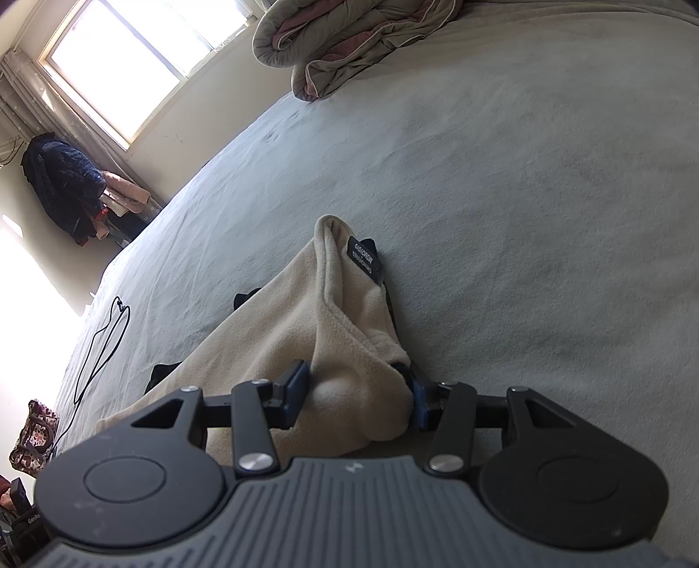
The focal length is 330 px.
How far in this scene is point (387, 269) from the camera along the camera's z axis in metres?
0.201

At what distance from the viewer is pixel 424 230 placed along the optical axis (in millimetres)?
201

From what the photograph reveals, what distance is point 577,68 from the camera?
0.619 ft

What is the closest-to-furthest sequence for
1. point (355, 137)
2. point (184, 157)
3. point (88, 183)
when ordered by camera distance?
point (355, 137) → point (88, 183) → point (184, 157)

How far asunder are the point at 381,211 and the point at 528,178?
0.111 metres

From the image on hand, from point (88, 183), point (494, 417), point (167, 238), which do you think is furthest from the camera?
point (88, 183)

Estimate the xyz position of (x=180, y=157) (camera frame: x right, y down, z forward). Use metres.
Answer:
(-1.266, -0.977, 2.017)

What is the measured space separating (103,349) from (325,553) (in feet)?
2.725

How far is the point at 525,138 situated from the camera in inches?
7.50

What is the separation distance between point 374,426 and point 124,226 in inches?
104.88

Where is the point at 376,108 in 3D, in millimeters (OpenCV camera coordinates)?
(33, -239, 381)

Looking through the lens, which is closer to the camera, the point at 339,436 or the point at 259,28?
the point at 339,436

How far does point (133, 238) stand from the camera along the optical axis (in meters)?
2.133

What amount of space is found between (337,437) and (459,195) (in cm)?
16.3

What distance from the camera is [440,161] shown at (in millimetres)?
232

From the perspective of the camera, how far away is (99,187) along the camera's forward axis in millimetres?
1651

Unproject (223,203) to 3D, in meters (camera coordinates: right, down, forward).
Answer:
(-0.240, -0.162, 0.560)

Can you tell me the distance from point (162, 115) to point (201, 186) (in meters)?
1.591

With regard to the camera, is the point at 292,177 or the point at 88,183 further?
the point at 88,183

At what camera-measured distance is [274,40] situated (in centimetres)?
53.8

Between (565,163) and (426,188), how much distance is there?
0.335ft

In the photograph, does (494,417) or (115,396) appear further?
(115,396)

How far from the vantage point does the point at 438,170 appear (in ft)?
0.746
